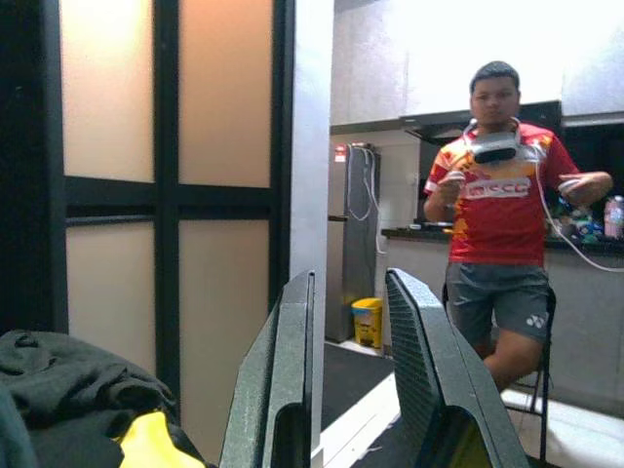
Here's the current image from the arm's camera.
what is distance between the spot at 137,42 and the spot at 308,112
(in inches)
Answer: About 21.3 in
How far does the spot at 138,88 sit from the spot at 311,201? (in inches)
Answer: About 23.8 in
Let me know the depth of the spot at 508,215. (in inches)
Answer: About 53.7 in
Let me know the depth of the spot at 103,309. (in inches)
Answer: About 32.8 in
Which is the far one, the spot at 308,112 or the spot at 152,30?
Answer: The spot at 308,112
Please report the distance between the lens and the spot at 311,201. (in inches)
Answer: About 50.3 in
